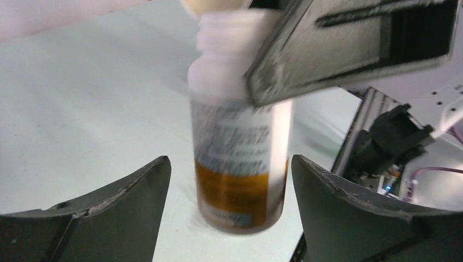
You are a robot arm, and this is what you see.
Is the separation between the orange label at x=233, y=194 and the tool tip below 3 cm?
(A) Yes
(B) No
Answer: B
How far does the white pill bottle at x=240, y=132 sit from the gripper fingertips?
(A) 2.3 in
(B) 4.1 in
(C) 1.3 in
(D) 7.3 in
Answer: A
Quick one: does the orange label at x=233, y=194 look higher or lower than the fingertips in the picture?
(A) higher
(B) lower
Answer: B
